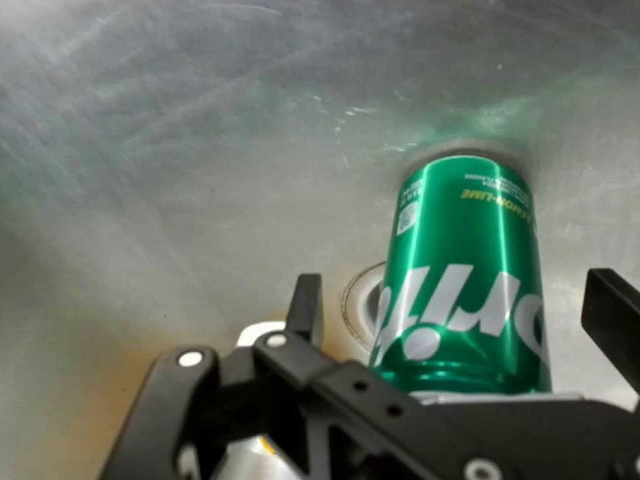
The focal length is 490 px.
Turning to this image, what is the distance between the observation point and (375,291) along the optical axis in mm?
246

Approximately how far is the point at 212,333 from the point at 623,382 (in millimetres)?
233

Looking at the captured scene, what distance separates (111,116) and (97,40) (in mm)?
32

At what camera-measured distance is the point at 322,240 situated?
0.751ft

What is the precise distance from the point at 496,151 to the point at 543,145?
1.6 cm

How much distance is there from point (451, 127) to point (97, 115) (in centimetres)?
14.0

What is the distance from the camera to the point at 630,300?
5.02 inches

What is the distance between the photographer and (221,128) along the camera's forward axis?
0.196 metres

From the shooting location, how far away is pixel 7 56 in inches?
7.62

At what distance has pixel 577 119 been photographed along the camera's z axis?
15.7cm

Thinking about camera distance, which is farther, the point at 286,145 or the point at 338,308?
the point at 338,308

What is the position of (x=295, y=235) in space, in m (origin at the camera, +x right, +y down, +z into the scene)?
(-0.011, -0.002, 0.231)

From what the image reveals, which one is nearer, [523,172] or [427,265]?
[427,265]

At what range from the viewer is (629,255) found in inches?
7.56

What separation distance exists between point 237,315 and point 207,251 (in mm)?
53

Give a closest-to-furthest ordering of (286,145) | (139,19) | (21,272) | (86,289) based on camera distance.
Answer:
(139,19) → (286,145) → (21,272) → (86,289)

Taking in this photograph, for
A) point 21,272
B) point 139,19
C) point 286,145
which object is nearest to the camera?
point 139,19

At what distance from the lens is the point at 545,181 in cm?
17.8

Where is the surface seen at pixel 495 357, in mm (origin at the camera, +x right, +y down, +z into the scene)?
(44, 29, 119)

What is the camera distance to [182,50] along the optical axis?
175mm

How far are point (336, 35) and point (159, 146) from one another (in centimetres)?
9.3

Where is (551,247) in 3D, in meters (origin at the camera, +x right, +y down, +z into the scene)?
(0.098, 0.003, 0.199)

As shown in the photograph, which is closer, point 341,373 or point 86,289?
point 341,373
